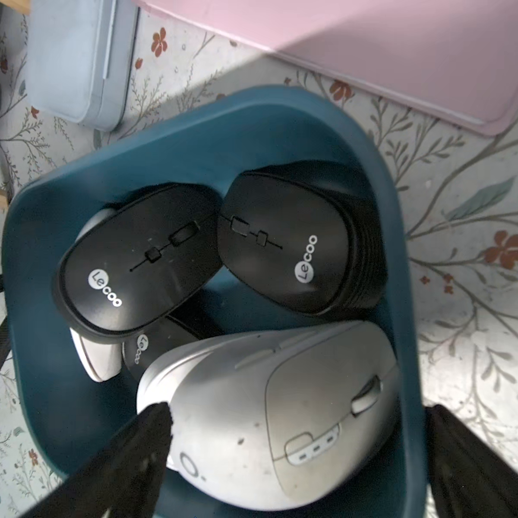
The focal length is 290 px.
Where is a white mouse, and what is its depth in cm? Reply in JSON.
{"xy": [283, 402], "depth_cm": 10.5}
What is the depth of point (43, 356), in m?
0.194
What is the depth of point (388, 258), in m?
0.082
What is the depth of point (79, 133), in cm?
25.1
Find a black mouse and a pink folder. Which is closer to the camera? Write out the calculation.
Black mouse: at (145, 257), depth ≈ 15.3 cm
Pink folder: at (453, 58), depth ≈ 12.6 cm
Comparison: 12.6 < 15.3
Closer: pink folder
